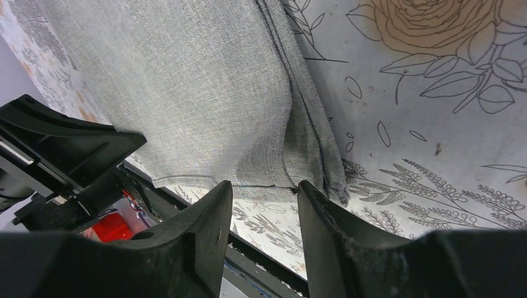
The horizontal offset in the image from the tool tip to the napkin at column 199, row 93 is 45 millimeters to the left.
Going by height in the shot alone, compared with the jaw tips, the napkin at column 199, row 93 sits higher.
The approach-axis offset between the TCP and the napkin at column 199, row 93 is 70 millimeters.
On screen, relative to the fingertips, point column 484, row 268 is lower.
